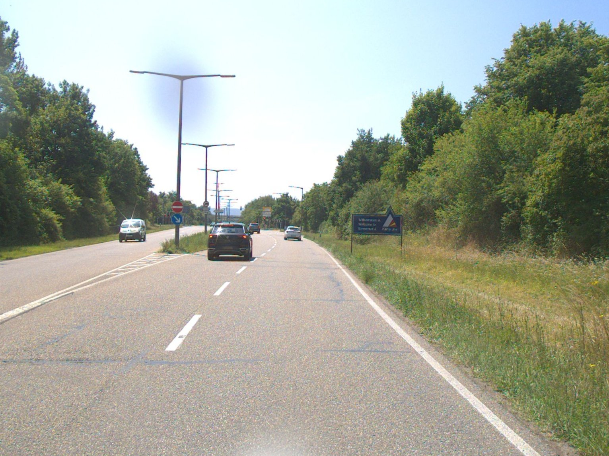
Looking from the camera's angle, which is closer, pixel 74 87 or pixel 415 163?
pixel 415 163

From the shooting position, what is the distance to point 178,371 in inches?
259

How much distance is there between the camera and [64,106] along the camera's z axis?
207 feet

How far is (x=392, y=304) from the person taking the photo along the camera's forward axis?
41.6 feet

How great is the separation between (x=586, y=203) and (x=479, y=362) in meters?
21.0

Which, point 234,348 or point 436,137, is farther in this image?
point 436,137

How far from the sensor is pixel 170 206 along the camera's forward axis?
109ft

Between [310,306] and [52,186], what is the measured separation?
46242 mm

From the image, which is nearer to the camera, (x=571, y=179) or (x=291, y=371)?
(x=291, y=371)

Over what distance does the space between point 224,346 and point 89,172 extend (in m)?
57.5

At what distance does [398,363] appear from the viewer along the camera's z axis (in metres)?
7.16

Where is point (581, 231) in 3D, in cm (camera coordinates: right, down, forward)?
(1107, 13, 2577)

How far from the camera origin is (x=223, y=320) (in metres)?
10.2

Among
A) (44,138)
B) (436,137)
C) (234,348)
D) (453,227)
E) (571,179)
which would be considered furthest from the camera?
(44,138)

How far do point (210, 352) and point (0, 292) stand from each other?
8544mm

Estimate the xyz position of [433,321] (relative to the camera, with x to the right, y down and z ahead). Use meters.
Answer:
(1.94, 1.33, 9.68)

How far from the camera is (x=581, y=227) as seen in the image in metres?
25.7

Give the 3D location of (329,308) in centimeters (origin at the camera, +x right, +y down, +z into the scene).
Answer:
(45, 141, 1183)

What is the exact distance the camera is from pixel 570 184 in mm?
26962

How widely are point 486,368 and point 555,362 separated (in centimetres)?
73

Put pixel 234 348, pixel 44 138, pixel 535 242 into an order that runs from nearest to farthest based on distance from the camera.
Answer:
pixel 234 348, pixel 535 242, pixel 44 138

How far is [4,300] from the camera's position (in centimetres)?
1271

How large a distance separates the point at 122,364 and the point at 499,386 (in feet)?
12.7
